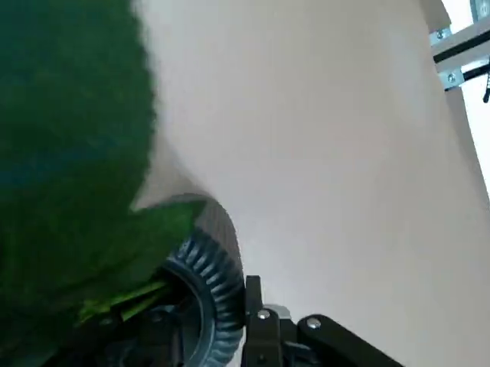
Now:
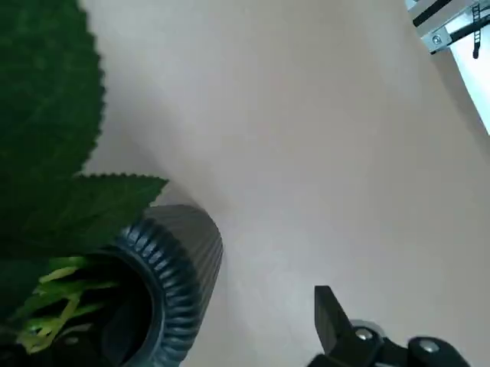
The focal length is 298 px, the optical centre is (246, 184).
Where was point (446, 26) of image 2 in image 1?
[464, 66]
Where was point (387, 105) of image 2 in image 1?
[399, 133]
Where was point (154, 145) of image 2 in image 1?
[174, 142]
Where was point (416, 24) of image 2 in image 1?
[436, 60]
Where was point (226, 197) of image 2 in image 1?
[238, 203]
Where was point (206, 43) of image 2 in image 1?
[239, 46]
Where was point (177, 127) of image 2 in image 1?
[199, 126]
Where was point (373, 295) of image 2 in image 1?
[362, 310]
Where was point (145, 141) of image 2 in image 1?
[165, 137]
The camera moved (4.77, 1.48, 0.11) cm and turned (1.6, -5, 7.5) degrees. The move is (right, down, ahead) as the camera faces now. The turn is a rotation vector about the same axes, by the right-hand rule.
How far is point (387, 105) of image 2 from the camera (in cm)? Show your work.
Match in image 1: (399, 133)
Lens distortion: small
Corrected for the turn = (399, 133) rotated by (-1.6, 5, -7.5) degrees = (424, 117)
Shift in x = 424 - 387 = 37 px
Pixels from centre = 424 - 246 = 178 px
Depth = (focal length × move right - pixels from centre × move ahead) / shift = (298 × 4.77 - 178 × 0.11) / 37 = (1421.46 - 19.58) / 37 = 1401.88 / 37 = 37.9 cm
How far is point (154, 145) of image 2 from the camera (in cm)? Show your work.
Match in image 1: (174, 142)
Lens distortion: small
Corrected for the turn = (174, 142) rotated by (-1.6, 5, -7.5) degrees = (197, 159)
Shift in x = 197 - 154 = 43 px
Pixels from centre = 197 - 246 = -49 px
Depth = (focal length × move right - pixels from centre × move ahead) / shift = (298 × 4.77 - (-49) × 0.11) / 43 = (1421.46 - (-5.39)) / 43 = 1426.85 / 43 = 33.2 cm
